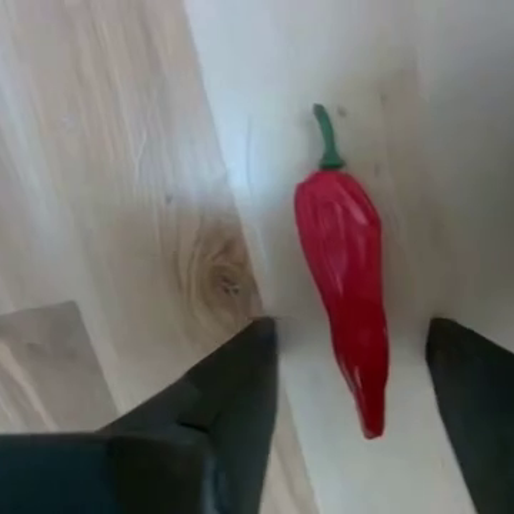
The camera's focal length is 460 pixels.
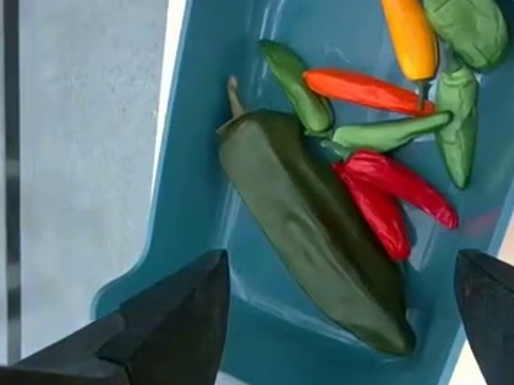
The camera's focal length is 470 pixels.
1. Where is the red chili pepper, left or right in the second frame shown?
right
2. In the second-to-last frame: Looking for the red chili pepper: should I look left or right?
right
